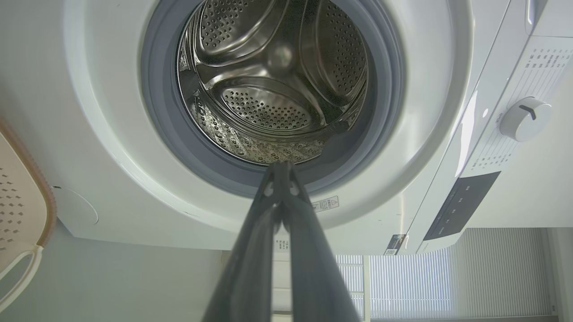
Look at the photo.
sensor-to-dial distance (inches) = 10
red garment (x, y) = not in the image
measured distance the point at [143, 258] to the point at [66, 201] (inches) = 17
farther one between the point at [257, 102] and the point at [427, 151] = point at [257, 102]
